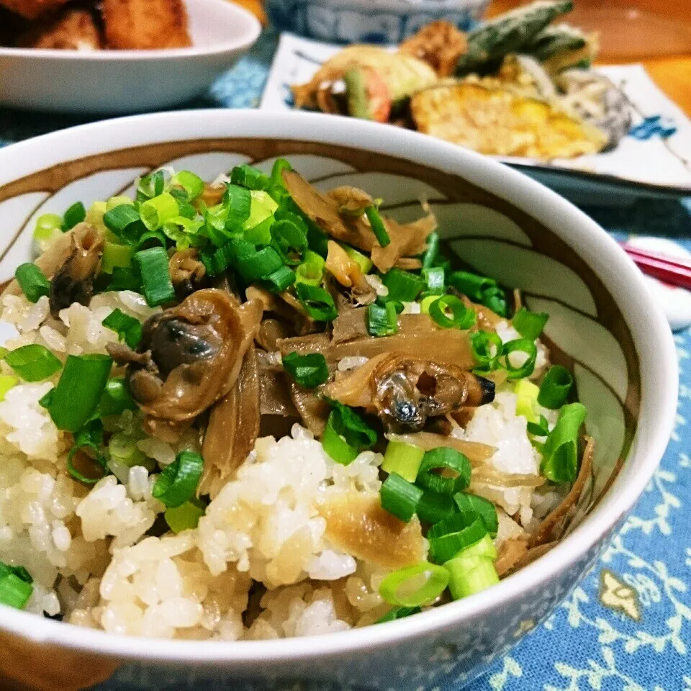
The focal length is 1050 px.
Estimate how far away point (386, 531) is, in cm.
20.9
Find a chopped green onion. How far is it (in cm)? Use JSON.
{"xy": [563, 445], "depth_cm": 22.6}
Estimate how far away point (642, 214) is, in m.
0.339
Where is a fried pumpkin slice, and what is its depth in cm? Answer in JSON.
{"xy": [502, 123], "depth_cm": 35.8}
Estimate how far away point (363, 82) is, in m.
0.370
